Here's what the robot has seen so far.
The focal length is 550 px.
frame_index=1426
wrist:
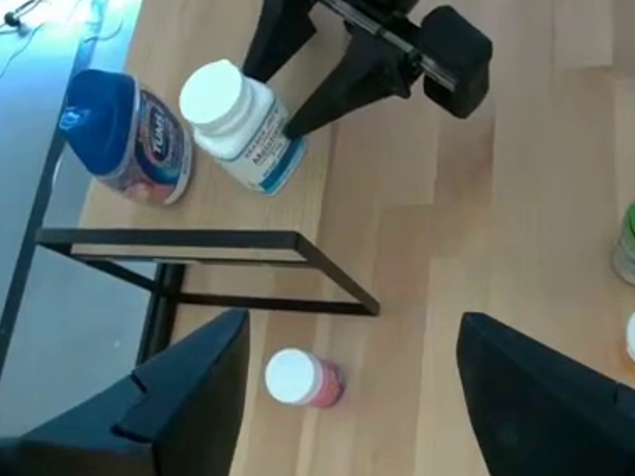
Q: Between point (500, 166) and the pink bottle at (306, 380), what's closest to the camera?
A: pink bottle at (306, 380)
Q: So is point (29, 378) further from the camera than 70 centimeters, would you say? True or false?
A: true
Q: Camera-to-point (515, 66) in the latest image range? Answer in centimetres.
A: 48.5
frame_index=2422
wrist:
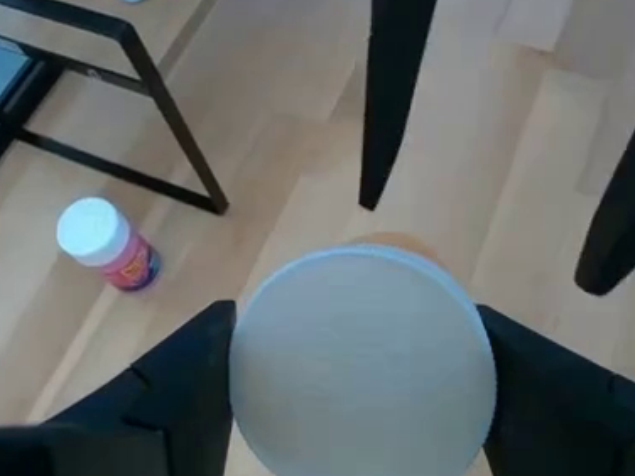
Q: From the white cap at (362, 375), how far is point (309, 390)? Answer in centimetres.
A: 1.0
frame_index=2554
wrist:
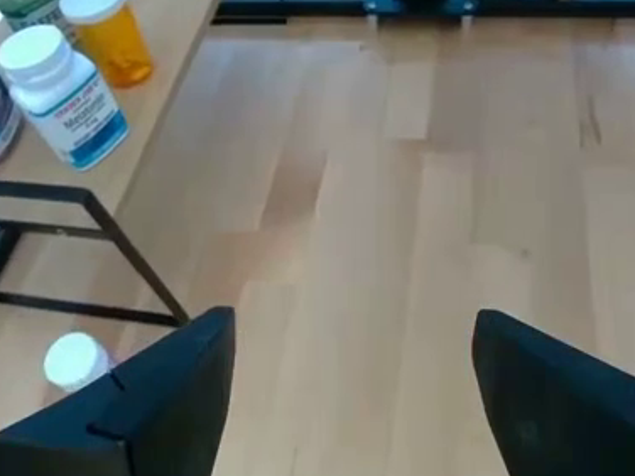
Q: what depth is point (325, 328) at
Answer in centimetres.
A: 43.8
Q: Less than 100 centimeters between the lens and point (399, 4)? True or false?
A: true
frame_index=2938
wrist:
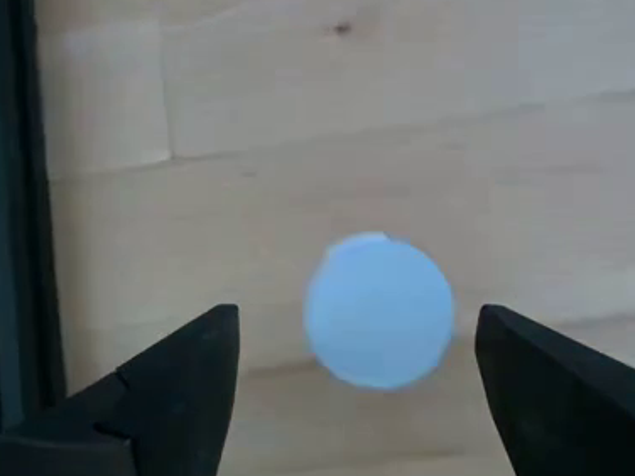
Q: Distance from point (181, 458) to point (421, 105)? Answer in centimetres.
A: 13.8
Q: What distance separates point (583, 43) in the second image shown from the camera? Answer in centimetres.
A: 43.0
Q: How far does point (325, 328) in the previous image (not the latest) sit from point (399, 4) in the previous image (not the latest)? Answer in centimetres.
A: 36.8
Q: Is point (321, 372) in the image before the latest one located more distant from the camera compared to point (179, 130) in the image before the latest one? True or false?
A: false
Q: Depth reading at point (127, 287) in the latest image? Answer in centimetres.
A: 17.8
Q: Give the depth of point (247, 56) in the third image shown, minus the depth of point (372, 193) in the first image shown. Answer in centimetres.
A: 13.4
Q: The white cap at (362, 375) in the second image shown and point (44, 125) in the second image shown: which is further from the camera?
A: point (44, 125) in the second image shown
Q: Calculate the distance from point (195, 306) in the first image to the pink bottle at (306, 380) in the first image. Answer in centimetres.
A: 17.8
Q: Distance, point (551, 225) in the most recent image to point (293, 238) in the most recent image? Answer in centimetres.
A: 8.3
